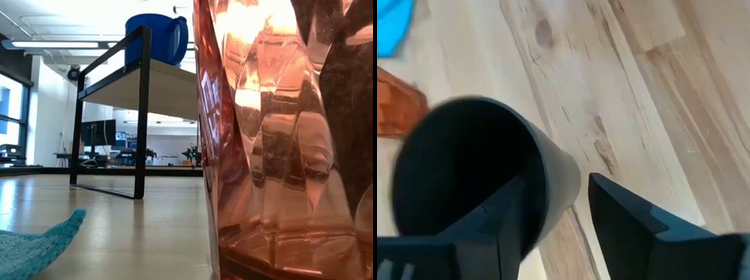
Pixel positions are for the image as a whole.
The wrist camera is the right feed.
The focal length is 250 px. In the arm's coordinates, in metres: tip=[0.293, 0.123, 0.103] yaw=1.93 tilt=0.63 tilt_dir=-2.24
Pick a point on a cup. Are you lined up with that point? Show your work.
Cup: at (470, 179)
Where the gripper would land if it went straight down: (596, 184)
Error right in the picture ≈ -0.073 m
Error up in the picture ≈ 0.003 m
Picture right, in the arm's axes = (cos(yaw), sin(yaw)) = (cos(1.93), sin(1.93)) = (-0.352, 0.936)
Picture up, in the arm's axes = (-sin(yaw), cos(yaw)) = (-0.936, -0.352)
Move = error right * picture right + error up * picture up = -0.073 * (-0.352, 0.936) + 0.003 * (-0.936, -0.352) = (0.023, -0.069) m
Target = tip + move = (0.293, 0.123) + (0.023, -0.069) = (0.316, 0.054) m
Length of the move = sqrt(0.023^2 + (-0.069)^2) = 0.073 m
Lined up (within 0.02 m)? 0.073 >= 0.02, so no
